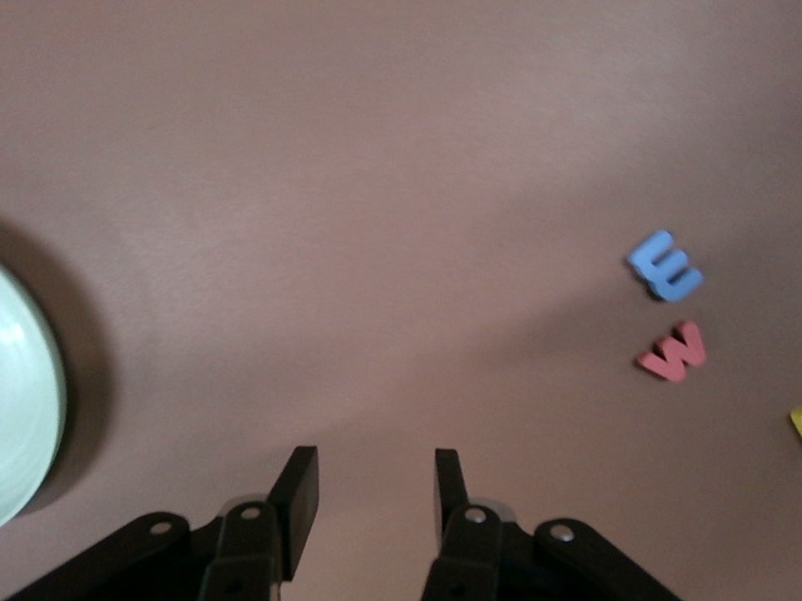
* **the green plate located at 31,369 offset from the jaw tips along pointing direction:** 11.7 centimetres
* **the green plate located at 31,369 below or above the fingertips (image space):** above
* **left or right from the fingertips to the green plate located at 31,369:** left
